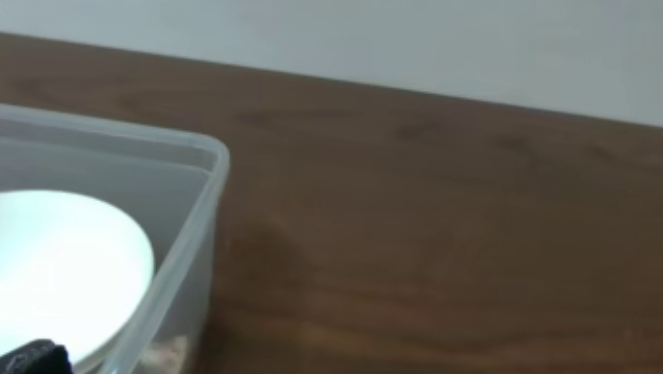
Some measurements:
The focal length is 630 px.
| point (x=498, y=339) depth estimate | 34.4 centimeters |
| distant one of point (x=660, y=322), point (x=625, y=45) | Point (x=625, y=45) |
| depth of point (x=333, y=295) | 36.5 centimeters |
| Euclidean distance point (x=156, y=197) to point (x=660, y=322) | 29.2 centimeters |
| point (x=47, y=166) camera distance | 31.3 centimeters |
| point (x=625, y=45) to point (x=201, y=260) dist | 44.7 centimeters |
| point (x=201, y=260) observed depth | 27.0 centimeters |
| point (x=156, y=197) observed depth | 30.6 centimeters |
